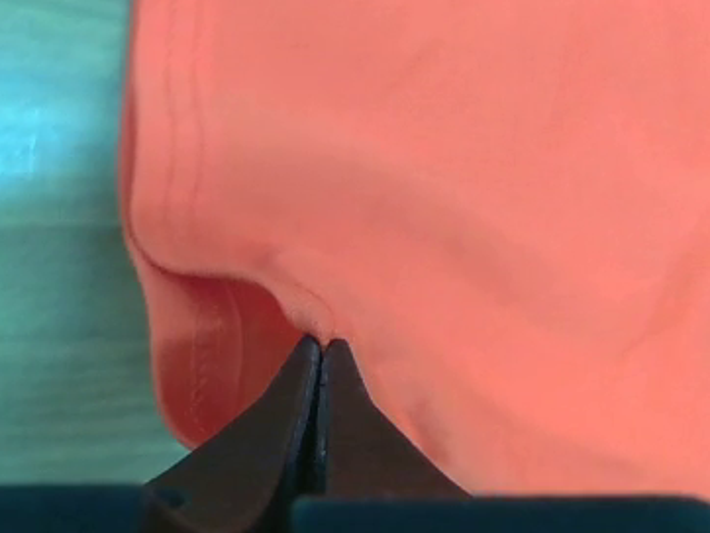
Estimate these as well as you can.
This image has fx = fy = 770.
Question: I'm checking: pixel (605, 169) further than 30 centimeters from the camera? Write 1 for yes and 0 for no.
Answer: 0

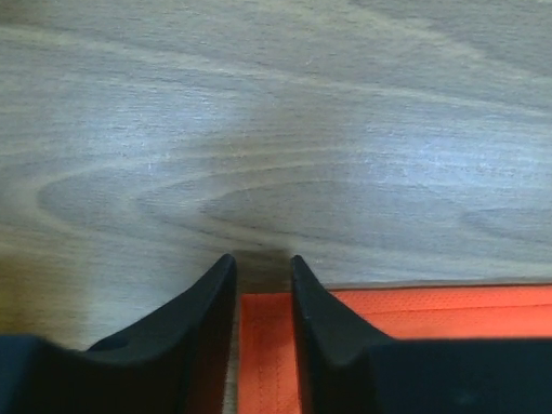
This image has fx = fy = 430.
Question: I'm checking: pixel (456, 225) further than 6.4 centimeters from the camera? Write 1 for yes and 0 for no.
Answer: 1

